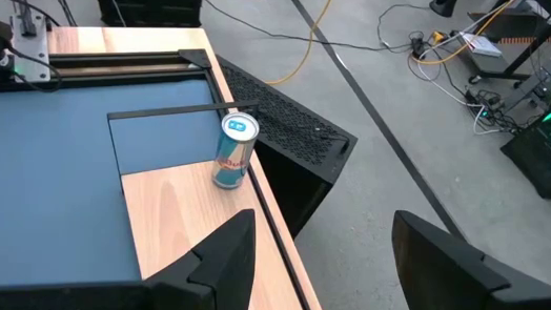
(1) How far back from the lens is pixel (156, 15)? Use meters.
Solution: 1.950m
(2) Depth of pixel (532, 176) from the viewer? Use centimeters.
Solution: 218.4cm
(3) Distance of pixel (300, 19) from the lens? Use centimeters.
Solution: 264.0cm
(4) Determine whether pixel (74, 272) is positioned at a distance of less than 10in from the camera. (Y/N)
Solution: N
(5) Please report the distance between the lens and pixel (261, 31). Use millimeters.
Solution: 2421mm
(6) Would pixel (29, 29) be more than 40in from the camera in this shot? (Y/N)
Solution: N
